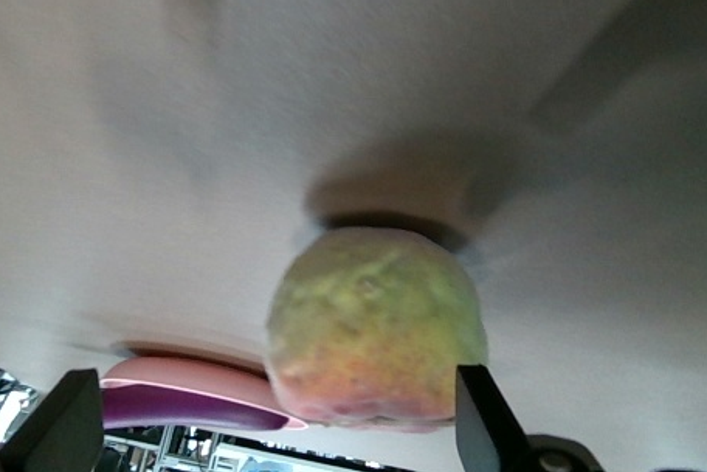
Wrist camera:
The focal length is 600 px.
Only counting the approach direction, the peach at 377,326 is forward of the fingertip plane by 1 cm.
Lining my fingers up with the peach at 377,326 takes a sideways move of 3 cm right.
